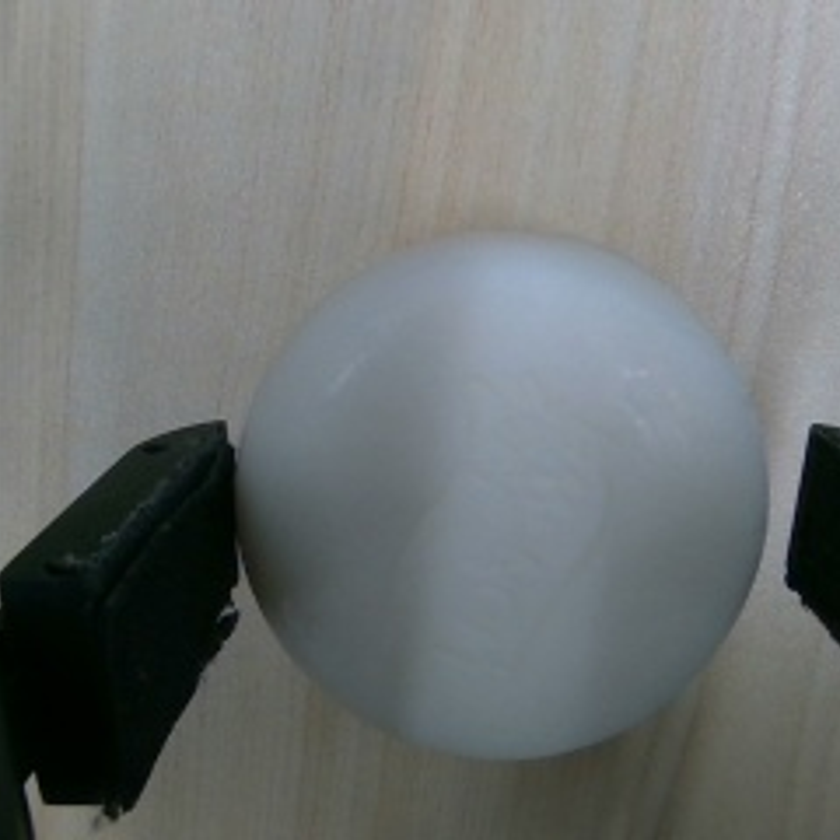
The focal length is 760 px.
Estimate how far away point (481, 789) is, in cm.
13.5
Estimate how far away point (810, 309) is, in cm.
11.7
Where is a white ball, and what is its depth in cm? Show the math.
Position in the image: (502, 474)
Opposite edges: (239, 497), (764, 497)
Apparent size = 764 - 239 = 525 px
Actual size ≈ 5.8 cm
Depth = focal length × actual size / apparent size = 760 × 5.8 / 525 = 8.4 cm
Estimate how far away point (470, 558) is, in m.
0.09
